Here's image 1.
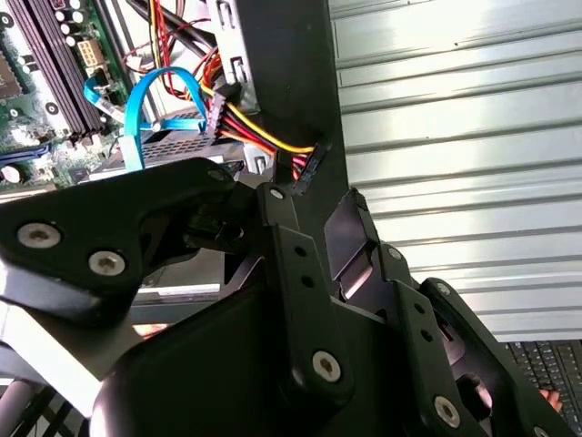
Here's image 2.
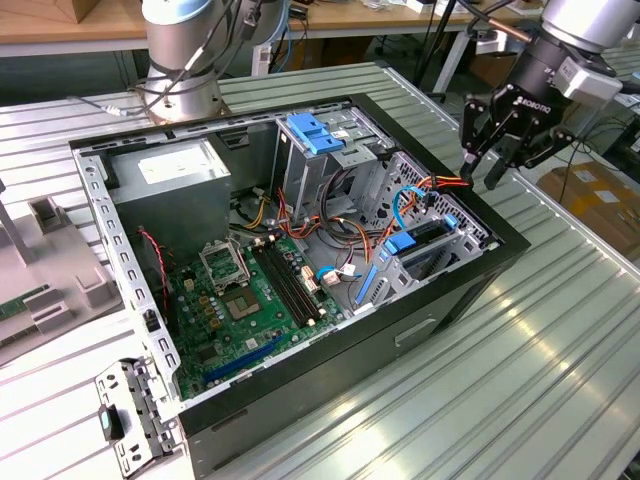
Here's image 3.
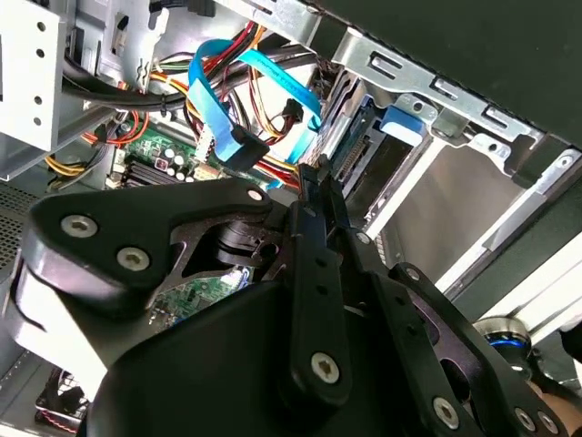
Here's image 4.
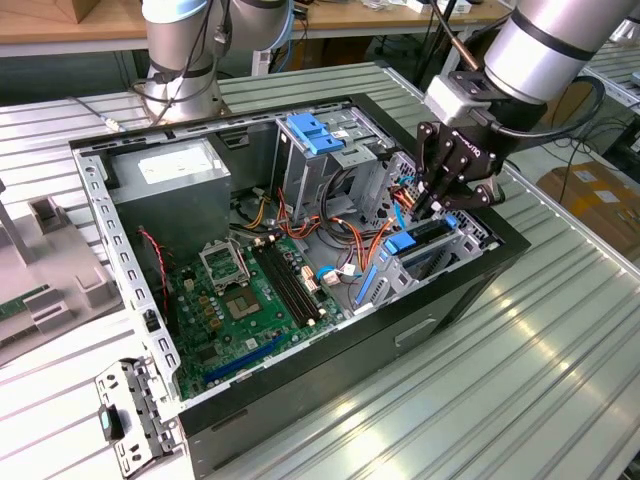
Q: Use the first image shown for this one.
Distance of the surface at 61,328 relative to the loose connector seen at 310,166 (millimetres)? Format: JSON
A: {"estimate_mm": 110}
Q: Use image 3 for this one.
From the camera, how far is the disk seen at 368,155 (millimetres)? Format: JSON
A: {"estimate_mm": 157}
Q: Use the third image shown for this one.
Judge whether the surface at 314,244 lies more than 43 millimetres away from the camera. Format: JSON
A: {"estimate": true}
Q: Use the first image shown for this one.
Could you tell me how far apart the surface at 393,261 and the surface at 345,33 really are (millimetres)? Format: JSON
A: {"estimate_mm": 244}
